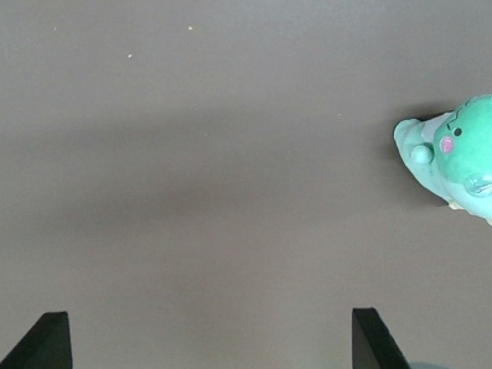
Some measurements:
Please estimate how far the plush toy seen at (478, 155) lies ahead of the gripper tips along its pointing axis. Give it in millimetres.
Estimated 287 mm.
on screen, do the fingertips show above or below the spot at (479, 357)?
In the picture, the fingertips are above the spot at (479, 357).
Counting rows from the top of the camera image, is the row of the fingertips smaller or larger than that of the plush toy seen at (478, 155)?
The row number is larger for the fingertips.
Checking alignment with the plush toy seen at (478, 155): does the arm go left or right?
Hmm, right.
